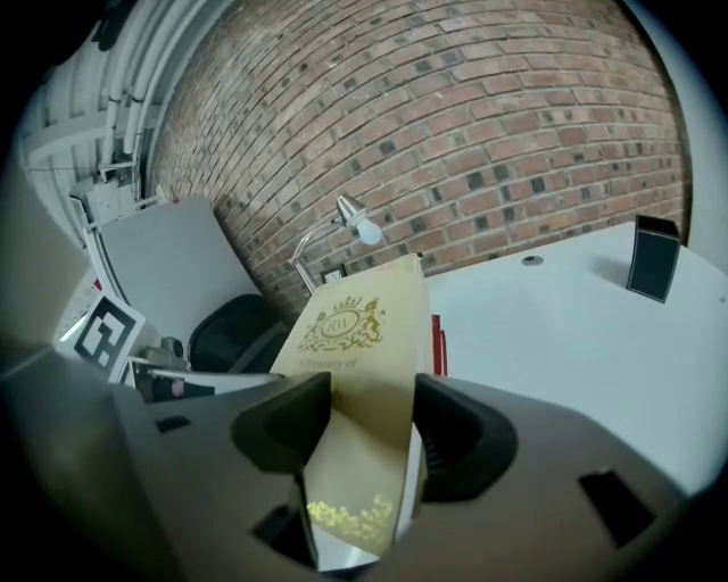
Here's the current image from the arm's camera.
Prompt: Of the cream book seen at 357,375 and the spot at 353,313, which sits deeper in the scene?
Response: The spot at 353,313.

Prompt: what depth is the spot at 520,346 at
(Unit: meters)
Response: Around 0.208 m.

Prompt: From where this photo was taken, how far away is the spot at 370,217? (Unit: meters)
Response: Around 0.500 m.

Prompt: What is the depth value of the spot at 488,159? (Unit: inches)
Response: Around 12.7 in.

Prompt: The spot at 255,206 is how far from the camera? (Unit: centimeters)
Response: Around 58.5 cm.

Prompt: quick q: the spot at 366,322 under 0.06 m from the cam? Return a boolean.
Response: False

